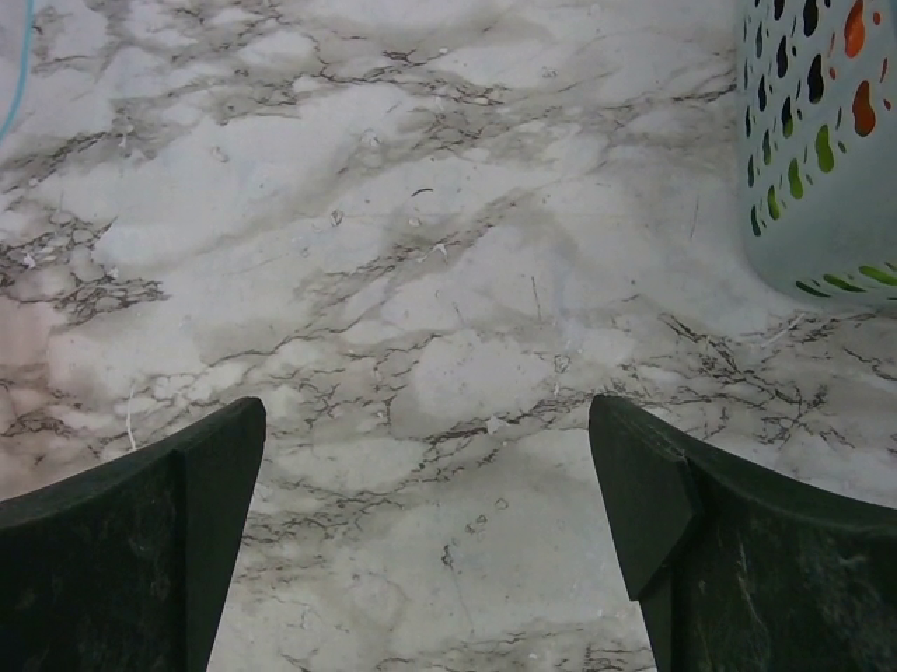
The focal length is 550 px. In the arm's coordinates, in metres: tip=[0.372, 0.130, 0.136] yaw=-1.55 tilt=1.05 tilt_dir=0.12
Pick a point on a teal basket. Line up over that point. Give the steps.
Teal basket: at (817, 59)
Going straight down, the gripper lands at: (475, 415)
Error right in the picture ≈ 0.116 m
Error up in the picture ≈ 0.102 m
Picture right, in the arm's axes = (cos(yaw), sin(yaw)) = (cos(-1.55), sin(-1.55)) = (0.021, -1.000)
Picture up, in the arm's axes = (-sin(yaw), cos(yaw)) = (1.000, 0.021)
Move = error right × picture right + error up × picture up = 0.116 × (0.021, -1.000) + 0.102 × (1.000, 0.021) = (0.104, -0.114) m
Target = tip + move = (0.372, 0.130) + (0.104, -0.114) = (0.476, 0.016) m
Length of the move = √(0.104² + (-0.114)²) = 0.154 m
Lined up before moving (within 0.02 m)? 0.154 ≥ 0.02, so no
